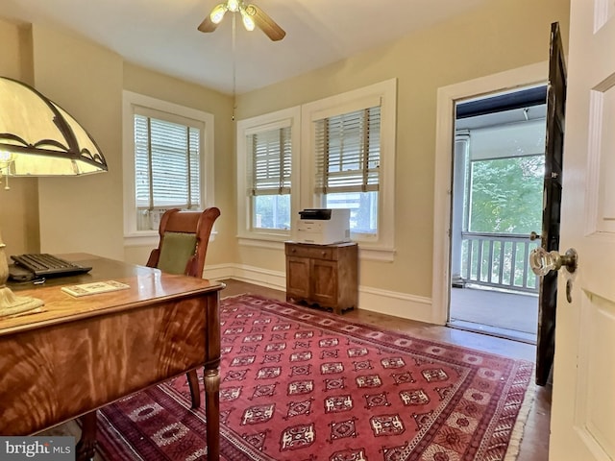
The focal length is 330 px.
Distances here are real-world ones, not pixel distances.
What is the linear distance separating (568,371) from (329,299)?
8.54 ft

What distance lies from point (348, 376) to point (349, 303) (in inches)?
57.3

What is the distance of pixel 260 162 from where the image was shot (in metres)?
4.66

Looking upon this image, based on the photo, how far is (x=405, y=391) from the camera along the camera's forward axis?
6.16ft

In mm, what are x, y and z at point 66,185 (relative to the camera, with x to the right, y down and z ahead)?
(-2343, -435, 3215)

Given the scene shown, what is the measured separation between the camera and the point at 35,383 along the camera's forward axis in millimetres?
772

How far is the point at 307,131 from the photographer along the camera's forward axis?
158 inches

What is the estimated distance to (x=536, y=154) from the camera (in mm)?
4715

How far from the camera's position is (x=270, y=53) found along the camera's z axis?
3527mm

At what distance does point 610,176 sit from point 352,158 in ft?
9.97

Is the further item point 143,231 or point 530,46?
point 143,231

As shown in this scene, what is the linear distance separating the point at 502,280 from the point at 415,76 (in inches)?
132

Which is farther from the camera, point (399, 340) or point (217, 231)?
point (217, 231)

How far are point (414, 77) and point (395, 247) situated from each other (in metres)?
1.64

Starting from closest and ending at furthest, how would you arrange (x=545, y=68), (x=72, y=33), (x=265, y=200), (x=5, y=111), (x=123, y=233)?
(x=5, y=111) → (x=545, y=68) → (x=72, y=33) → (x=123, y=233) → (x=265, y=200)

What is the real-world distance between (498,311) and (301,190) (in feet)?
8.62

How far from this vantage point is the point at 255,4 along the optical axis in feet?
8.79

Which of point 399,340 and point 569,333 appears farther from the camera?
point 399,340

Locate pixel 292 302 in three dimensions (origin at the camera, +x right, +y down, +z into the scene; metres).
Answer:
(-0.17, 0.81, 3.72)

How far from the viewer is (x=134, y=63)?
377 cm

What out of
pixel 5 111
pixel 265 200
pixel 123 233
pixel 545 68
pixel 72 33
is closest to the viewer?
pixel 5 111

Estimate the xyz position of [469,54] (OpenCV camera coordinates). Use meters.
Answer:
(1.38, -1.50, 2.82)

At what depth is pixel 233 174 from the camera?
4941mm
